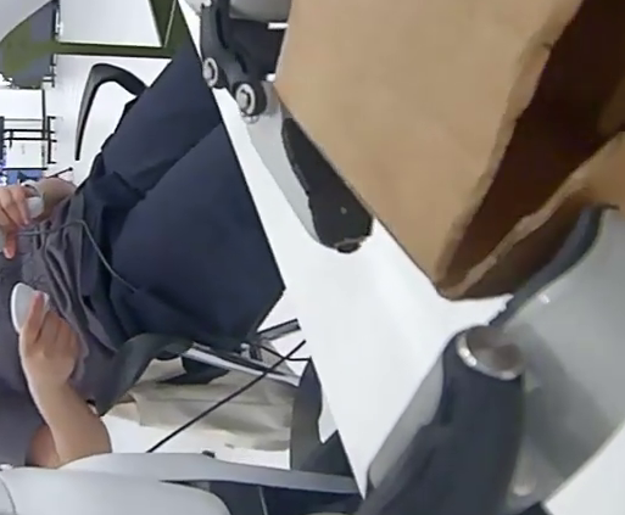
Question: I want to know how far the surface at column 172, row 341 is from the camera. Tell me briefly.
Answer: The z-distance from the camera to the surface at column 172, row 341 is 75.5 centimetres.

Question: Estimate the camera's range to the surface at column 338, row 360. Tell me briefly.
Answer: The z-distance from the camera to the surface at column 338, row 360 is 32.0 centimetres.

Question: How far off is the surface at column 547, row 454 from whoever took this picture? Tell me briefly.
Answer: The surface at column 547, row 454 lies at roughly 8.2 centimetres from the camera.

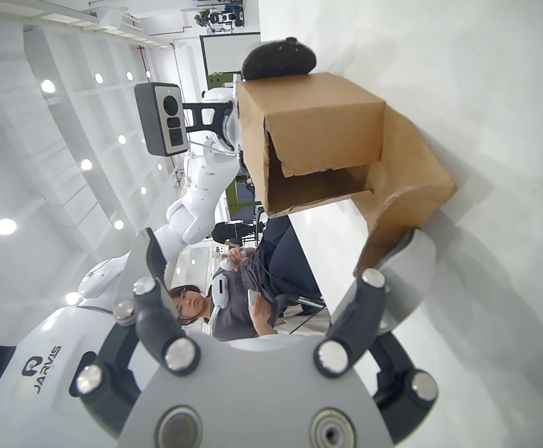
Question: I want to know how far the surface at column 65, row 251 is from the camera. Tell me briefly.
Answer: The z-distance from the camera to the surface at column 65, row 251 is 371.2 centimetres.

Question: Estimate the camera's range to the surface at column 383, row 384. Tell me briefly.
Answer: The z-distance from the camera to the surface at column 383, row 384 is 6.9 centimetres.

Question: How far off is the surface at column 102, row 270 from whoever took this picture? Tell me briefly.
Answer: The surface at column 102, row 270 lies at roughly 49.0 centimetres from the camera.

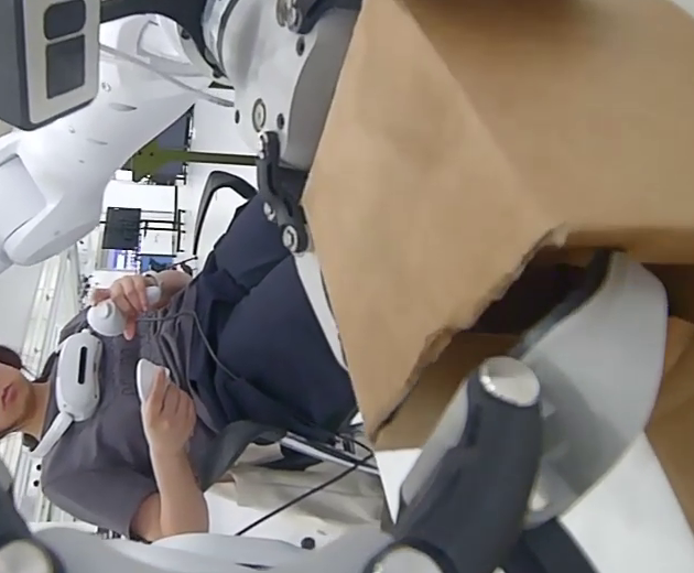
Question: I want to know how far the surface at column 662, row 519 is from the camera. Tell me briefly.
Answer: The z-distance from the camera to the surface at column 662, row 519 is 15.3 centimetres.

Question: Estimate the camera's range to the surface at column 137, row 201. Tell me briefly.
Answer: The z-distance from the camera to the surface at column 137, row 201 is 556.2 centimetres.

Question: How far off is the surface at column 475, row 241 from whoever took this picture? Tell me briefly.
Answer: The surface at column 475, row 241 lies at roughly 8.7 centimetres from the camera.

